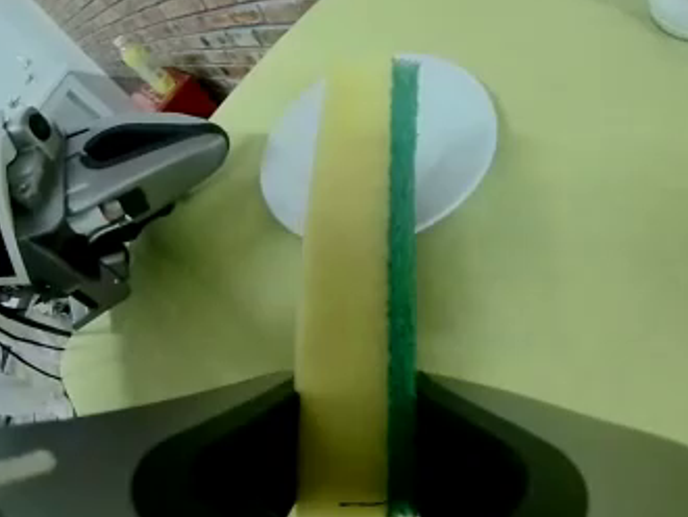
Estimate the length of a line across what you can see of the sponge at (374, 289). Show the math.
Physical size ≈ 3.4 cm
Edge pixels: (303, 289), (414, 290)
Apparent size = √((414 - 303)² + (290 - 289)²) = 111 px
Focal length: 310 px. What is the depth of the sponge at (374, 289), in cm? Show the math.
Distance = focal length × physical size / apparent size = 310 × 3.4 / 111 = 9.5 cm
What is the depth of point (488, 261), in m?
0.15
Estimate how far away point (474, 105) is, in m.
0.18
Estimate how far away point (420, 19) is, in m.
0.26
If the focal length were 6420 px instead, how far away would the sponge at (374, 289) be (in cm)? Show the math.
Distance = focal length × physical size / apparent size = 6420 × 3.4 / 111 = 196.6 cm
